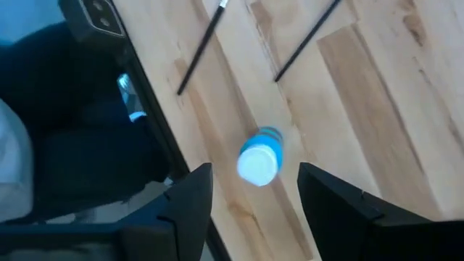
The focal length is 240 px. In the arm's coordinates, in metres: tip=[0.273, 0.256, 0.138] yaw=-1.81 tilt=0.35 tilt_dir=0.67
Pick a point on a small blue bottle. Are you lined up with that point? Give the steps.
Small blue bottle: pixel (259, 157)
Where the gripper would land: (276, 143)
Offset right in the image ≈ -0.009 m
Offset up in the image ≈ -0.007 m
Image right, in the arm's axes = (cos(yaw), sin(yaw)) = (cos(-1.81), sin(-1.81)) = (-0.237, -0.972)
Image up, in the arm's axes = (-sin(yaw), cos(yaw)) = (0.972, -0.237)
Move = offset right × image right + offset up × image up = -0.009 × (-0.237, -0.972) + (-0.007) × (0.972, -0.237) = (-0.005, 0.010) m
Target = tip + move = (0.273, 0.256) + (-0.005, 0.010) = (0.268, 0.266) m
Distance to move = √((-0.005)² + 0.010²) = 0.011 m
Lined up (within 0.02 m)? 0.011 < 0.02, so yes
